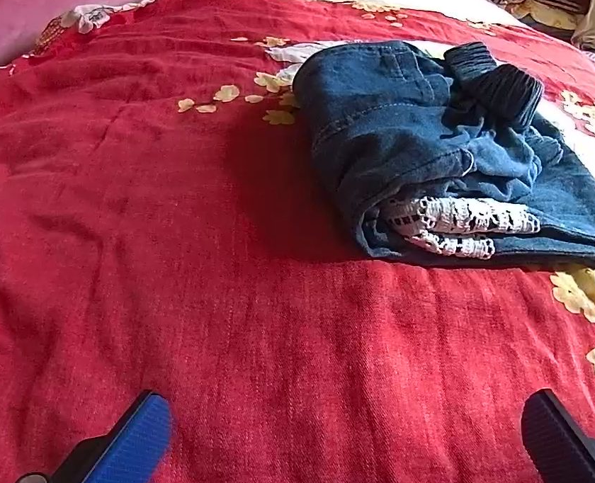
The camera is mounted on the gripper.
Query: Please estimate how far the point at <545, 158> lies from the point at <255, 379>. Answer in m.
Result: 0.217 metres
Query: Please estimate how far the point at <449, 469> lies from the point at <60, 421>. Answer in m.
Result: 0.147 metres
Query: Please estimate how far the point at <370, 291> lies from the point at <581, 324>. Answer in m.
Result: 0.110 metres
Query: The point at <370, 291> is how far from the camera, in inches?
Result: 7.3 inches
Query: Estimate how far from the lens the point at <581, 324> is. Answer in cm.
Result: 18.1 centimetres
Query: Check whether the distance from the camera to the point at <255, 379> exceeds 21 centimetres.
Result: no
